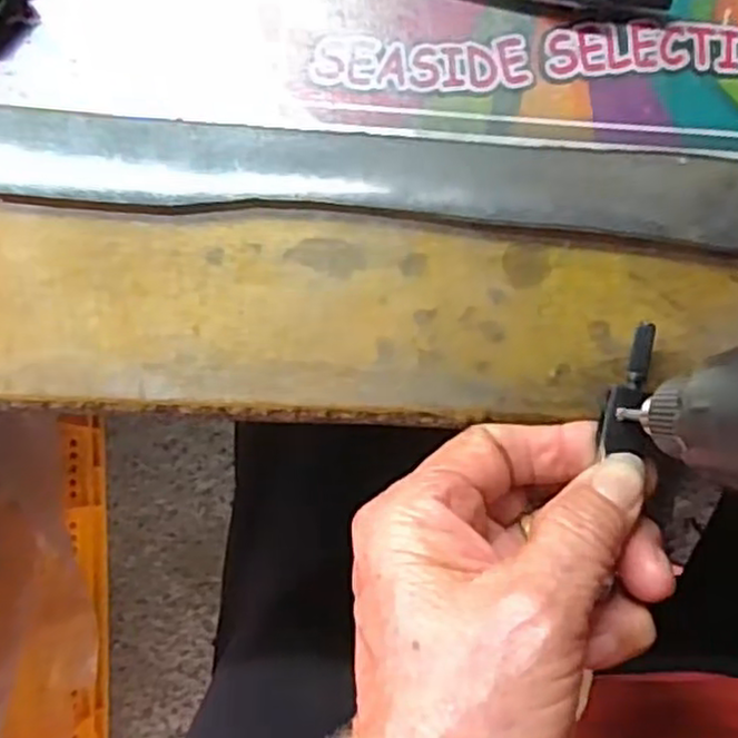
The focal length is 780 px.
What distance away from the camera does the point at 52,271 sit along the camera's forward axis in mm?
227

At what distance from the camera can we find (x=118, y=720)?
0.823 m

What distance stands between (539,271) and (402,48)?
0.252 ft

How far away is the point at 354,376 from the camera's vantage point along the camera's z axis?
0.223 meters

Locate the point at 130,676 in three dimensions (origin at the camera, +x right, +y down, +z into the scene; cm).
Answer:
(-25.2, 32.9, 83.2)

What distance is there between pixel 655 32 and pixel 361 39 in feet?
0.286

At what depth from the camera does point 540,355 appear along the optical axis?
22.3 cm

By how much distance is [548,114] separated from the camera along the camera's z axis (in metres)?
0.230

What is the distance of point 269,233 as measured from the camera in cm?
22.9

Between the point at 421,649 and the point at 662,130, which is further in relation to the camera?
the point at 662,130

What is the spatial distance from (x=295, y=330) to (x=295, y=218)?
3.2 cm

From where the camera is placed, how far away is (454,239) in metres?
0.229

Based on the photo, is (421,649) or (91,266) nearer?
(421,649)

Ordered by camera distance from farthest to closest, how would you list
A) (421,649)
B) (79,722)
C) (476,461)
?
1. (79,722)
2. (476,461)
3. (421,649)

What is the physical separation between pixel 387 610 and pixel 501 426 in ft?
0.210

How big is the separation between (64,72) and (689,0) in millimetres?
185

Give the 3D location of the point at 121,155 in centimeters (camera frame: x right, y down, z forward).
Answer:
(-6.9, -5.9, 22.9)

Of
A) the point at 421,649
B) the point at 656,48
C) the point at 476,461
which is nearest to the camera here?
the point at 421,649

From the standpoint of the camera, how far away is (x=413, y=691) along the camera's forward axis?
168mm

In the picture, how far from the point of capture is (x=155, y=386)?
0.221 m

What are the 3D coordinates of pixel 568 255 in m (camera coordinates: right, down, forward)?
(0.058, -0.032, 0.226)

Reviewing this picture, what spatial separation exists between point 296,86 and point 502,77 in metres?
0.060

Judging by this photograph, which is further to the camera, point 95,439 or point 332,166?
point 95,439
